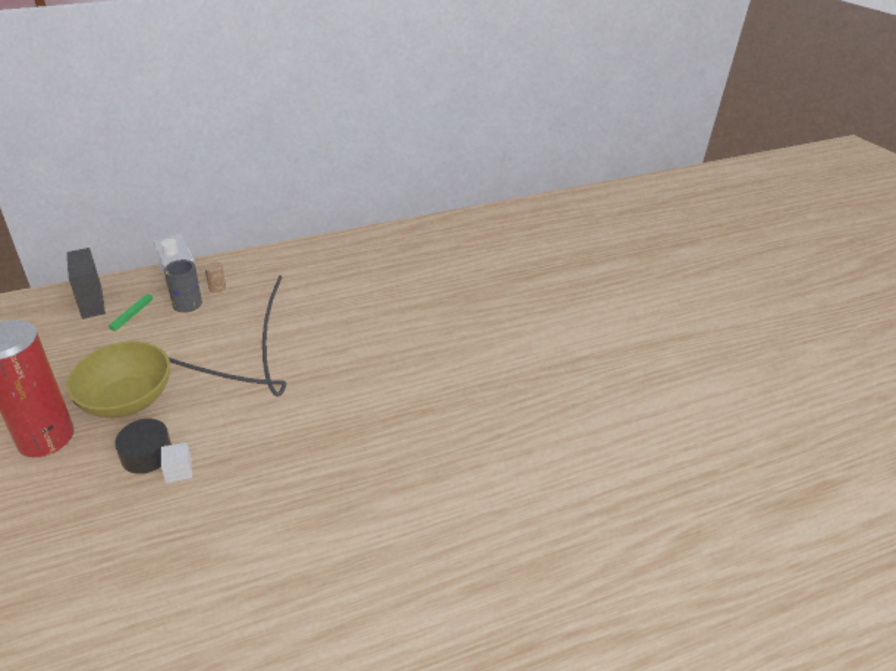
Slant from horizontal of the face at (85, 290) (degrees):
90 deg
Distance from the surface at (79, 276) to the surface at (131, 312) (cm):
7.3 cm
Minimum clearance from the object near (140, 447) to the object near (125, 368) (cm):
1.4 cm
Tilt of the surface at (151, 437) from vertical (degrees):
90 deg
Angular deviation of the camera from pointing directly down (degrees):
50 deg
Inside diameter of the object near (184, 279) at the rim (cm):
3.0 cm
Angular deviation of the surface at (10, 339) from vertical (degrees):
89 deg
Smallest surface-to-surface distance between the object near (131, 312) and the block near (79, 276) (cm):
2.6 cm
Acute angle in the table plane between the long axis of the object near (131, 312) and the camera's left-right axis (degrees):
71 deg
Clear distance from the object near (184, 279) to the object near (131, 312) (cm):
2.8 cm
